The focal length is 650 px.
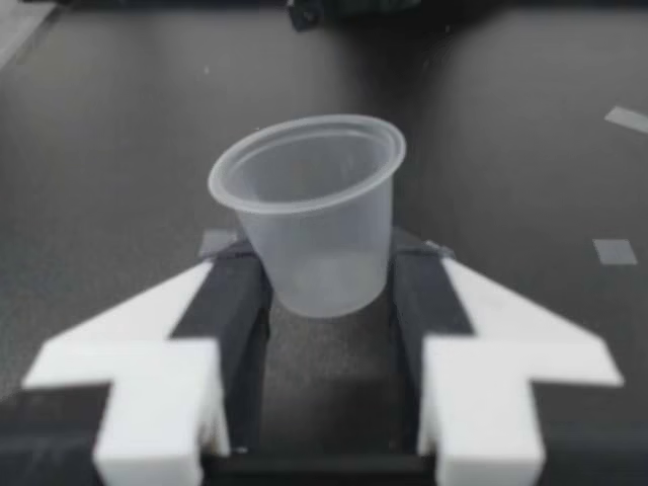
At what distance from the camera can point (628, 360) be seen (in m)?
0.288

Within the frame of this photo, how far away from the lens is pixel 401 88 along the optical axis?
18.35 inches

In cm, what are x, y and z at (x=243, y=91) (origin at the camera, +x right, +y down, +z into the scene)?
(-5.7, -11.8, 47.2)

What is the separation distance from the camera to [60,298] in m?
0.329

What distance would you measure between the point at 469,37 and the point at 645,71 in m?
0.134

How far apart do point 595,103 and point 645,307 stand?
0.190 m

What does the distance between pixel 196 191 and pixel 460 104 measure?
0.633 feet

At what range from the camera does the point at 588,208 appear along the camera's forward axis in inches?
14.29

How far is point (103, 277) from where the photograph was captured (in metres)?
0.338

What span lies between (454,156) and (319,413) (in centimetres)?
20.1

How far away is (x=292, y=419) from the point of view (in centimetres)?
27.3

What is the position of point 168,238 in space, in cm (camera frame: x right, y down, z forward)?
(-8.4, -0.8, 35.8)

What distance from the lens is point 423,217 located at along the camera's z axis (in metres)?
0.362

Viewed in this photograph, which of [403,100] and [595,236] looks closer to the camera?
[595,236]

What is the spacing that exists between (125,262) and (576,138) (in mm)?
289

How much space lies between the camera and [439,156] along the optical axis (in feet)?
1.327

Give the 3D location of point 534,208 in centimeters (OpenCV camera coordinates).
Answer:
(12.1, -2.5, 36.5)

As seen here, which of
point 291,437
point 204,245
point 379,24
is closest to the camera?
point 291,437

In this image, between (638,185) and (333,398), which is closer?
(333,398)

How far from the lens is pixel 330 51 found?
0.512 metres

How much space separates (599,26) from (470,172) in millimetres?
240

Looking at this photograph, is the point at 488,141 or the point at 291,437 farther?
the point at 488,141

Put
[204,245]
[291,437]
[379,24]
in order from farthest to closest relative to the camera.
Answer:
[379,24], [204,245], [291,437]
